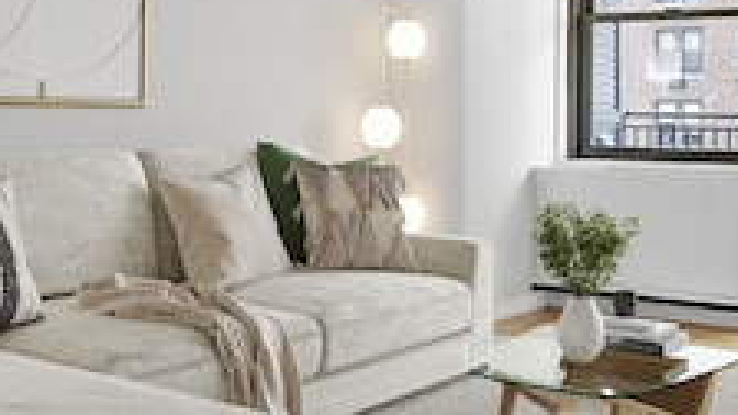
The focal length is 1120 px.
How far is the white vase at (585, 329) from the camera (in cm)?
318.8
